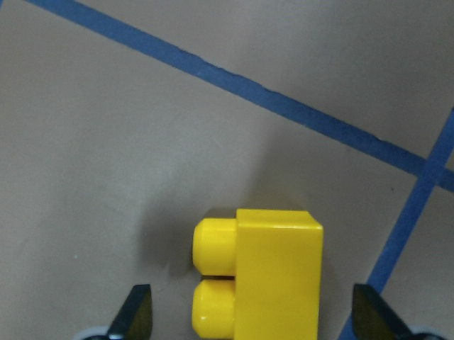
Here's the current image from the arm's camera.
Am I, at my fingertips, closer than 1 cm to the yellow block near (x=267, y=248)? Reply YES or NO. NO
